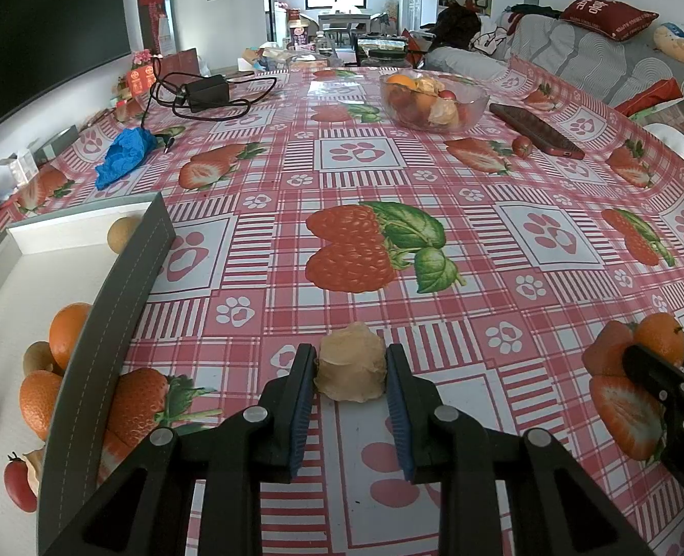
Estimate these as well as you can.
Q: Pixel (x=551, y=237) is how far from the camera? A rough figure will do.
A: The depth is 18 cm.
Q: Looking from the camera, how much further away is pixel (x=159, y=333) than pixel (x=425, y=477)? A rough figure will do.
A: Roughly 8 cm.
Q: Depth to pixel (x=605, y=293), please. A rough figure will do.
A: Pixel (x=605, y=293) sits about 15 cm away.
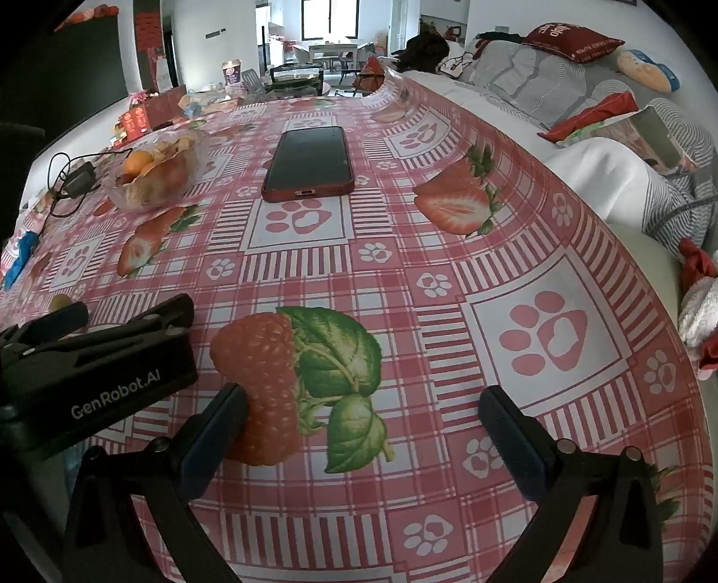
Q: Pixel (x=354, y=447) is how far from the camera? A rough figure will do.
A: The depth is 10 cm.
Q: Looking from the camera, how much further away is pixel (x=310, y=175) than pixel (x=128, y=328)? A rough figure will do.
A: Roughly 13 cm.
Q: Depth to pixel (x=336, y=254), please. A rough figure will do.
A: Pixel (x=336, y=254) sits about 16 cm away.
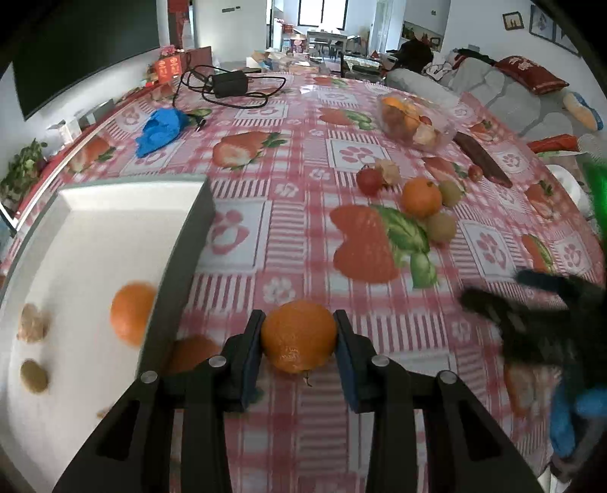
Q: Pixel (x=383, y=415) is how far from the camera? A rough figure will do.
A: The depth is 5 cm.
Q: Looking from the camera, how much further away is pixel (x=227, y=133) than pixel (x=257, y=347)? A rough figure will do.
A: Roughly 16 cm.
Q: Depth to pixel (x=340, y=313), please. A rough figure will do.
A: Pixel (x=340, y=313) sits about 11 cm away.
